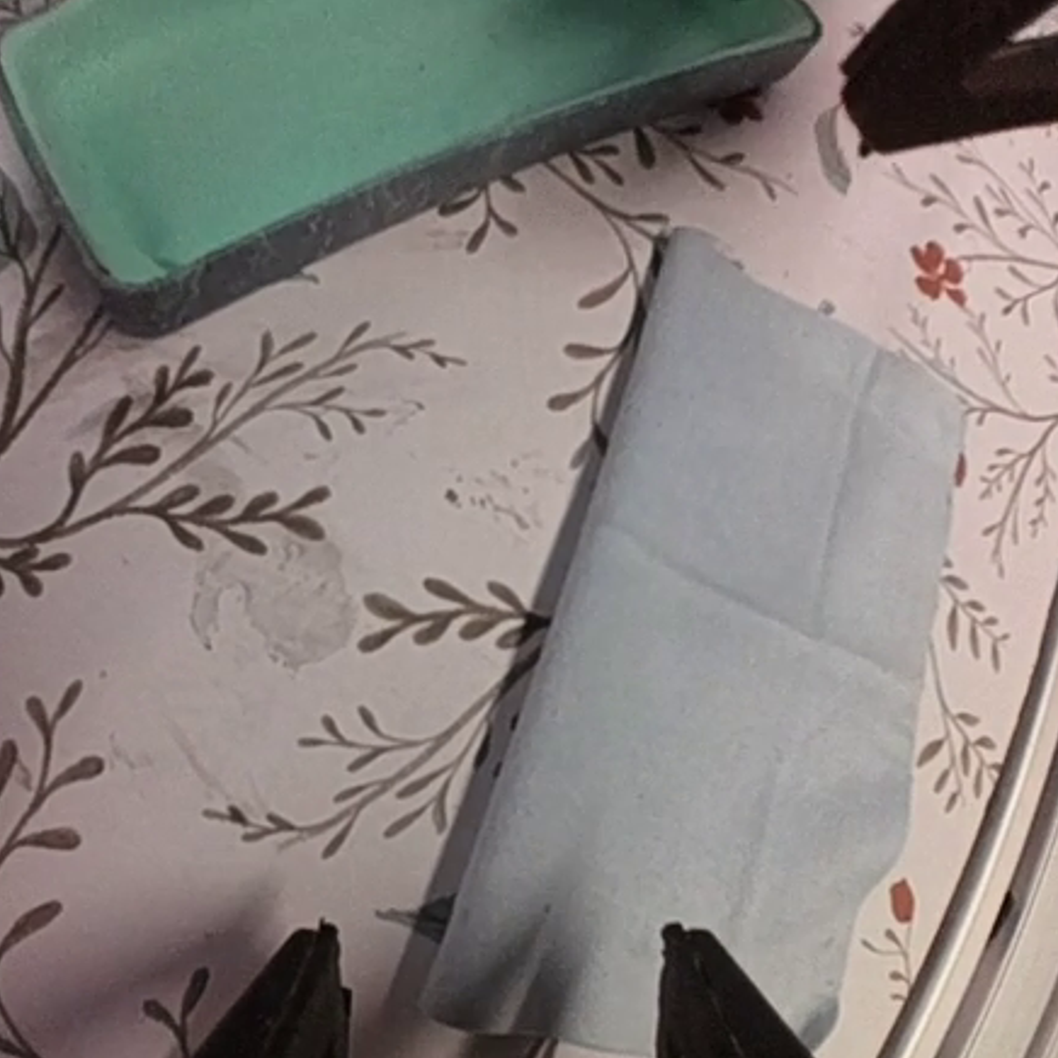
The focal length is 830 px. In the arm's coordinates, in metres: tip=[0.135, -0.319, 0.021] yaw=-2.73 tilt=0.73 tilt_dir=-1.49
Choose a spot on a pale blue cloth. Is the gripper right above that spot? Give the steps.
Pale blue cloth: at (751, 658)
Where the gripper would land: (472, 940)
Error right in the image ≈ 0.048 m
Error up in the image ≈ 0.041 m
Image right, in the arm's axes = (cos(yaw), sin(yaw)) = (cos(-2.73), sin(-2.73)) = (-0.916, -0.400)
Image up, in the arm's axes = (-sin(yaw), cos(yaw)) = (0.400, -0.916)
Move = error right × image right + error up × image up = 0.048 × (-0.916, -0.400) + 0.041 × (0.400, -0.916) = (-0.028, -0.057) m
New position = tip + move = (0.135, -0.319) + (-0.028, -0.057) = (0.107, -0.376) m
Length of the move = √((-0.028)² + (-0.057)²) = 0.064 m
Lined up (within 0.02 m)? 0.064 ≥ 0.02, so no
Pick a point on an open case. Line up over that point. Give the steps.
Open case: at (338, 100)
Where the gripper would land: (472, 940)
Error right in the image ≈ -0.026 m
Error up in the image ≈ 0.137 m
Image right, in the arm's axes = (cos(yaw), sin(yaw)) = (cos(-2.73), sin(-2.73)) = (-0.916, -0.400)
Image up, in the arm's axes = (-sin(yaw), cos(yaw)) = (0.400, -0.916)
Move = error right × image right + error up × image up = -0.026 × (-0.916, -0.400) + 0.137 × (0.400, -0.916) = (0.079, -0.115) m
New position = tip + move = (0.135, -0.319) + (0.079, -0.115) = (0.214, -0.434) m
Length of the move = √(0.079² + (-0.115)²) = 0.140 m
Already lined up (within 0.02 m)? 0.140 ≥ 0.02, so no
